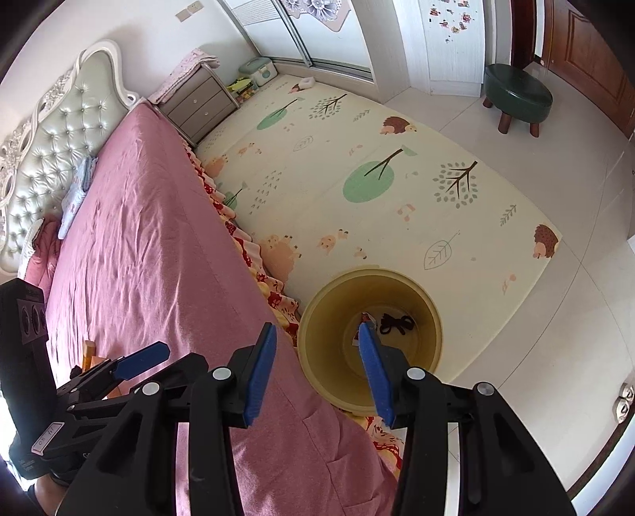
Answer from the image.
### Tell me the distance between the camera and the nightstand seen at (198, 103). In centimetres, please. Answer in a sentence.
It's 119.5 cm away.

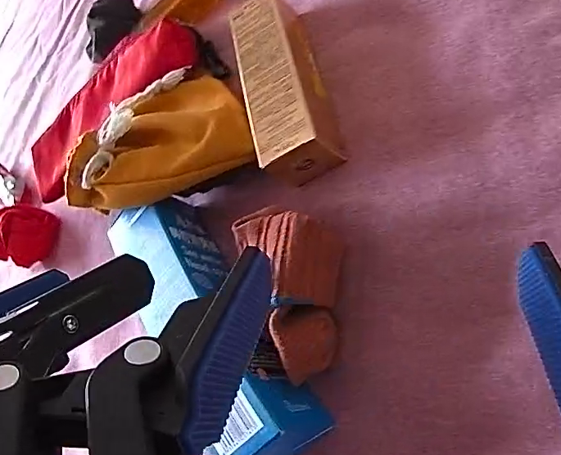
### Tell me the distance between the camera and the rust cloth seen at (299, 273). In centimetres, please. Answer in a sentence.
It's 24.1 cm away.

